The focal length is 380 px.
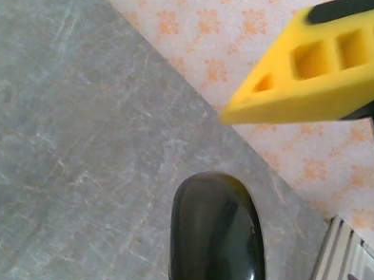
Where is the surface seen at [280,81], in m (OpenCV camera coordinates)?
(0.027, -0.017, 0.109)

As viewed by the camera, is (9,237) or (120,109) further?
(120,109)

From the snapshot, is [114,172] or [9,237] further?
[114,172]

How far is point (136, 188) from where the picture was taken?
49.6 centimetres

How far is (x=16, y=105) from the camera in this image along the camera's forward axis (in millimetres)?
479

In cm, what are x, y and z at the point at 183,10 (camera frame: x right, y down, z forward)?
(-0.4, -25.5, 76.7)

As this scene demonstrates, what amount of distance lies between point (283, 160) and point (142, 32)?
15.99 inches

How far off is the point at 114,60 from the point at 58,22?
0.105 meters

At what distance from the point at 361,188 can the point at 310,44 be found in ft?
2.217

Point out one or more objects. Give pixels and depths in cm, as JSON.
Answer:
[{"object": "black charging case", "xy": [217, 257], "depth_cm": 6.8}]

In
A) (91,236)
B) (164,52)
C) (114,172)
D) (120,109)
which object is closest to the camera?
(91,236)

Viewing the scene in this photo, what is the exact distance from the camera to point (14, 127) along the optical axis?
45.5cm

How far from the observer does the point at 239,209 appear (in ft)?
0.246

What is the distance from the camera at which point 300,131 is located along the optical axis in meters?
0.725

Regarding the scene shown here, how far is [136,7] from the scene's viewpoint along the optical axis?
2.685ft

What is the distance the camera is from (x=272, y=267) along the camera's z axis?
1.764 feet

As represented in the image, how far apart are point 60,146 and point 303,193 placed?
1.657ft

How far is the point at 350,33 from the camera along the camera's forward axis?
4.27 inches
